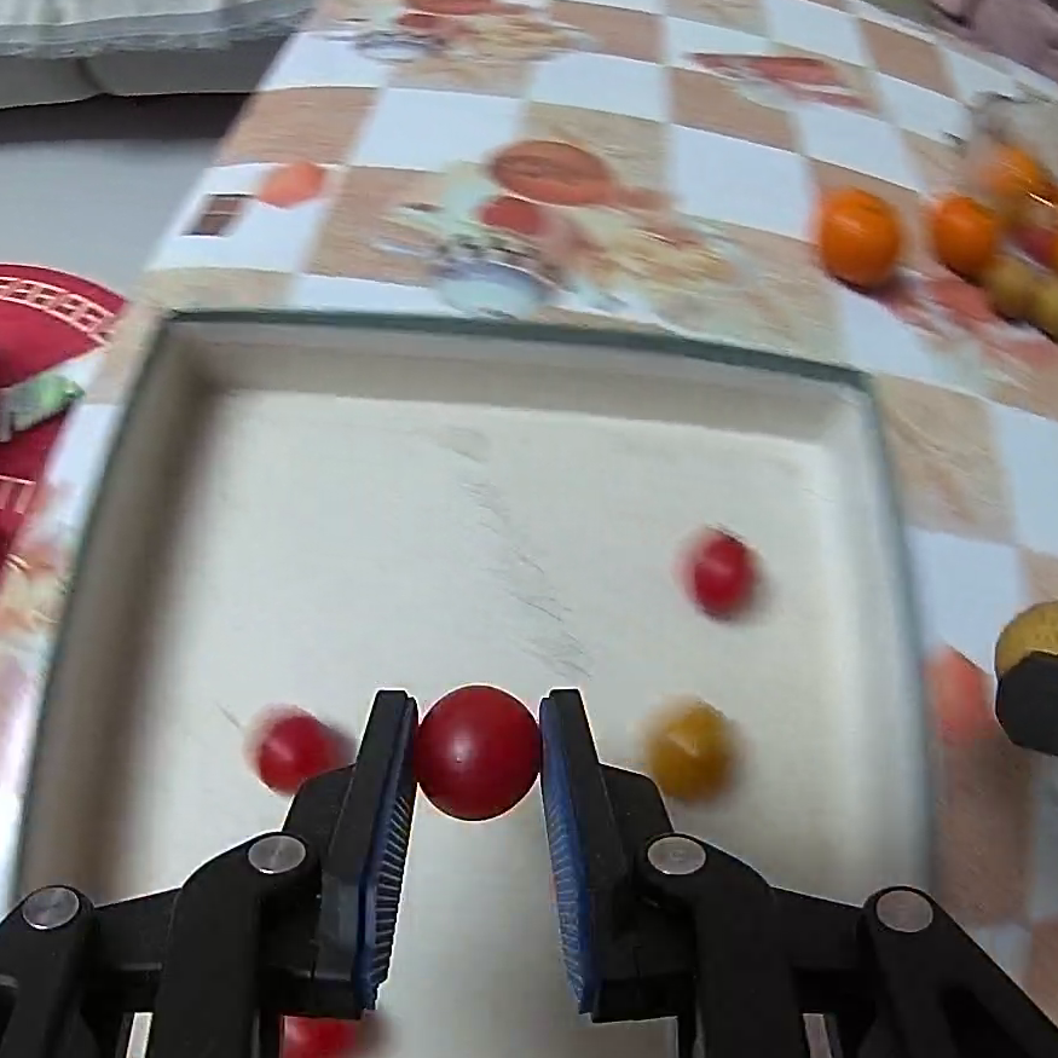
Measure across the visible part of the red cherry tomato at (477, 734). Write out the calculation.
Real size: about 2.2 cm
Edge pixels: (477, 684), (477, 821)
Size in the image = 821 - 684 = 137 px
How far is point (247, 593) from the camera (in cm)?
19.4
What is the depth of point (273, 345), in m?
0.207
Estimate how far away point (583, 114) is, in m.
0.298
